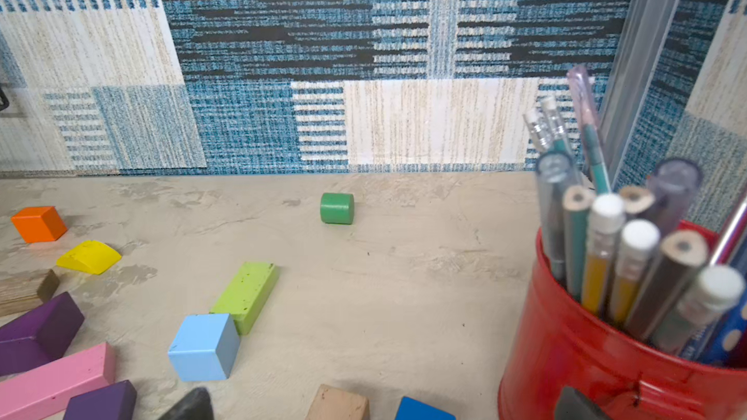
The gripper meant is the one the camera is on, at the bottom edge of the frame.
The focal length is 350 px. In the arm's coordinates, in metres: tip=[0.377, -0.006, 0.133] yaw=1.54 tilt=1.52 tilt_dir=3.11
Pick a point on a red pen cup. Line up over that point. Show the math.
Red pen cup: at (646, 369)
Going straight down, the gripper lands: below the image
Error right in the image ≈ 0.083 m
Error up in the image ≈ 0.019 m
Image right, in the arm's axes = (cos(yaw), sin(yaw)) = (cos(1.54), sin(1.54)) = (0.031, 1.000)
Image up, in the arm's axes = (-sin(yaw), cos(yaw)) = (-1.000, 0.031)
Move = error right × image right + error up × image up = 0.083 × (0.031, 1.000) + 0.019 × (-1.000, 0.031) = (-0.016, 0.084) m
Target = tip + move = (0.377, -0.006) + (-0.016, 0.084) = (0.361, 0.078) m
Length of the move = √((-0.016)² + 0.084²) = 0.086 m
Lined up already (within 0.02 m)? 0.086 ≥ 0.02, so no
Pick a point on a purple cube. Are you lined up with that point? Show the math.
Purple cube: at (95, 418)
Going straight down, the gripper lands: below the image
Error right in the image ≈ -0.171 m
Error up in the image ≈ 0.062 m
Image right, in the arm's axes = (cos(yaw), sin(yaw)) = (cos(1.54), sin(1.54)) = (0.031, 1.000)
Image up, in the arm's axes = (-sin(yaw), cos(yaw)) = (-1.000, 0.031)
Move = error right × image right + error up × image up = -0.171 × (0.031, 1.000) + 0.062 × (-1.000, 0.031) = (-0.067, -0.169) m
Target = tip + move = (0.377, -0.006) + (-0.067, -0.169) = (0.310, -0.175) m
Length of the move = √((-0.067)² + (-0.169)²) = 0.182 m
Lined up (within 0.02 m)? 0.182 ≥ 0.02, so no
